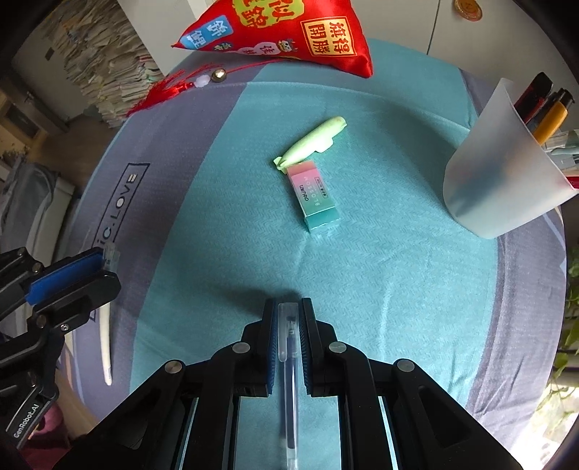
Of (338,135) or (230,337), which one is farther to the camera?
(338,135)

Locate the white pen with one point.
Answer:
(104,344)

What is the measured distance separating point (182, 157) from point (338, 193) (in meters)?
0.14

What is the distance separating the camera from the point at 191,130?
178mm

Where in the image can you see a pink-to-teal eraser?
(315,197)

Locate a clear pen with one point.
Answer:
(289, 365)

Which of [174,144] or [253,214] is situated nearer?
[253,214]

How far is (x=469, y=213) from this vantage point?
112 mm

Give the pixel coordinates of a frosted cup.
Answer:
(499,184)

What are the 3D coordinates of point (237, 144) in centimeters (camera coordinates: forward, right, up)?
(16.4, -4.0, 8.3)

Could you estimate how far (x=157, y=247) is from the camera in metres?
0.15

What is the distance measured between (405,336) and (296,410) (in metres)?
0.08

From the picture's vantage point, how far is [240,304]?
0.13m

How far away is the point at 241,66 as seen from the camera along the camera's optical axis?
19.9 cm

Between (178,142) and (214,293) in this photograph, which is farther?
(178,142)

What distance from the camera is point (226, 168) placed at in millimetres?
160

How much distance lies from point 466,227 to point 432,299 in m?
0.06

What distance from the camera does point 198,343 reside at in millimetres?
128

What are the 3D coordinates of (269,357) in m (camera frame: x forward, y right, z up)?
(0.076, -0.007, -0.041)

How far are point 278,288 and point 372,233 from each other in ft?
0.22

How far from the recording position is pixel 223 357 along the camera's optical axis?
72 millimetres
